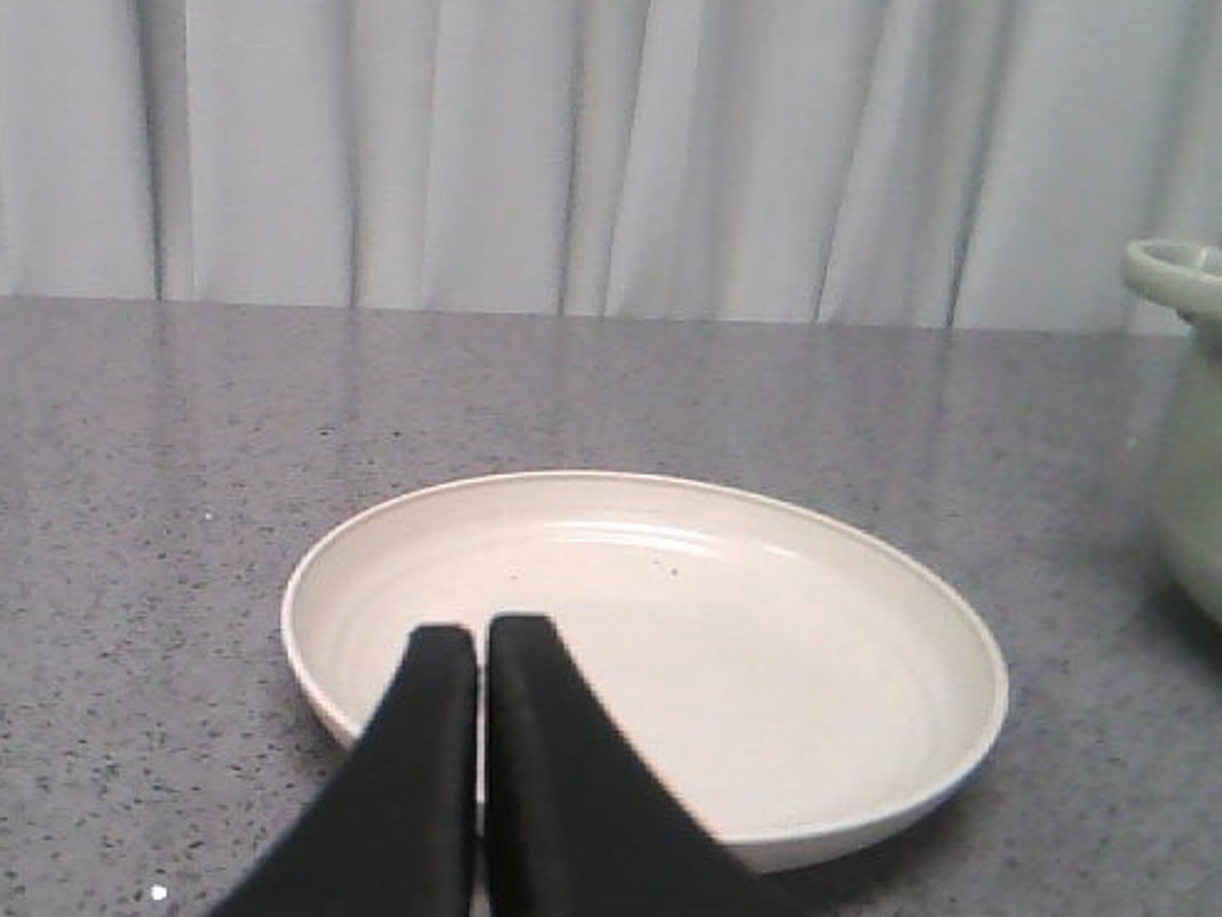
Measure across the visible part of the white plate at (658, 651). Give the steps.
True size ≈ 19.4 cm
Endpoints: (315, 547), (987, 752)
Apparent size = √((987 - 315)² + (752 - 547)²) = 703 px
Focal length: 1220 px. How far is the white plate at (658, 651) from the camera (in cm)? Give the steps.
Depth = focal length × true size / apparent size = 1220 × 19.4 / 703 = 33.7 cm
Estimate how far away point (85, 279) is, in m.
0.76
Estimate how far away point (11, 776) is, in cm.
31.2
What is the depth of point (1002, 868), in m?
0.29
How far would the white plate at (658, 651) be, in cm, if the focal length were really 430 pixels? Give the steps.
Depth = focal length × true size / apparent size = 430 × 19.4 / 703 = 11.9 cm
